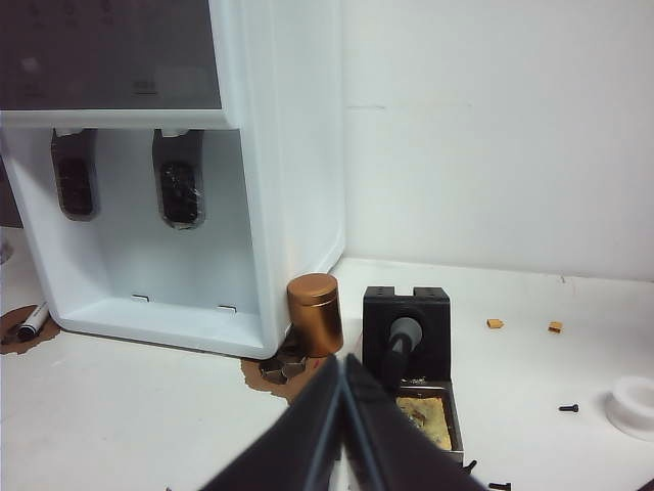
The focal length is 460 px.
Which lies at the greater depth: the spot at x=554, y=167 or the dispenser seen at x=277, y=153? The spot at x=554, y=167.
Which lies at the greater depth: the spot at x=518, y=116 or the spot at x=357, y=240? The spot at x=357, y=240.
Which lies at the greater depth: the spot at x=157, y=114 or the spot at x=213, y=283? The spot at x=213, y=283.
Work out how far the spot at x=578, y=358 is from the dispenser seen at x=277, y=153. 318 mm.
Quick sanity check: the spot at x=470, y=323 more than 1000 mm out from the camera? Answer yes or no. No.
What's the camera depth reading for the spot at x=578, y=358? 413 mm.
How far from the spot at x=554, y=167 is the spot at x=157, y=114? 419 mm.
